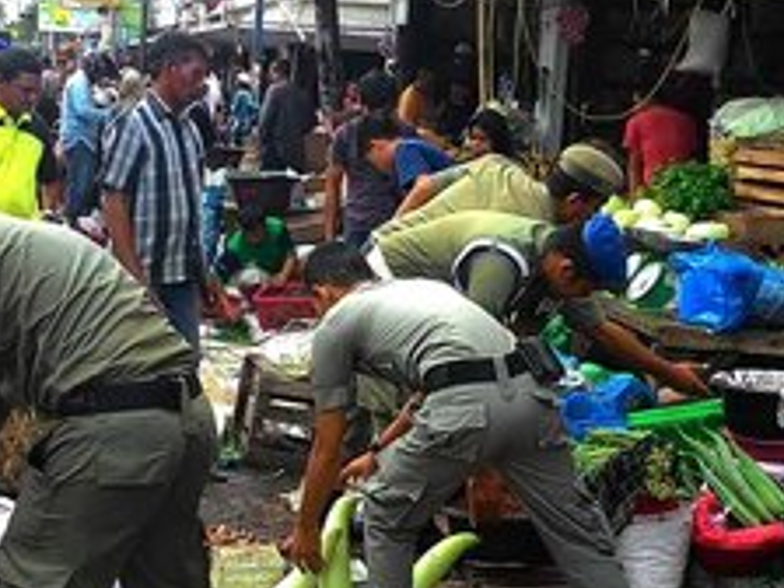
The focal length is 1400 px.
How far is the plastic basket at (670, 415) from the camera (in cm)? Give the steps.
Edges: (628, 419), (723, 412)
True span ≈ 38.7 cm
Apparent span = sqrt((723 - 628)^2 + (419 - 412)^2) = 95 px
Depth = focal length * true span / apparent span = 1400 * 38.7 / 95 = 570.3 cm
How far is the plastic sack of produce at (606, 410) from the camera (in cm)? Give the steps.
Edges: (565, 418), (650, 390)
True span ≈ 37.4 cm
Apparent span = sqrt((650 - 565)^2 + (418 - 390)^2) = 89 px
Depth = focal length * true span / apparent span = 1400 * 37.4 / 89 = 588.3 cm
